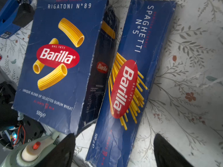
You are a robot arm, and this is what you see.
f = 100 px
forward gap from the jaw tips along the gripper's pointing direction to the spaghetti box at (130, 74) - 2.8 inches
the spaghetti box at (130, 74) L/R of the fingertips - right
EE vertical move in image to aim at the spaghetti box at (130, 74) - up
